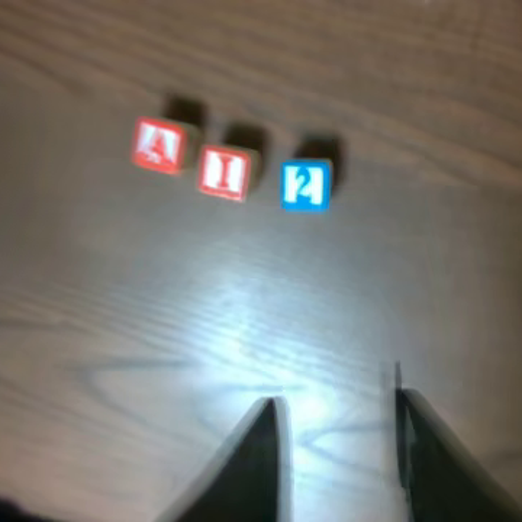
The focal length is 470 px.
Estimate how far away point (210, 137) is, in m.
0.322
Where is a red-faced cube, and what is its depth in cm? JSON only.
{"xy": [231, 164], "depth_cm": 29.6}
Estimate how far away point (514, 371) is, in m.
0.349
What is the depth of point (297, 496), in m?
0.400
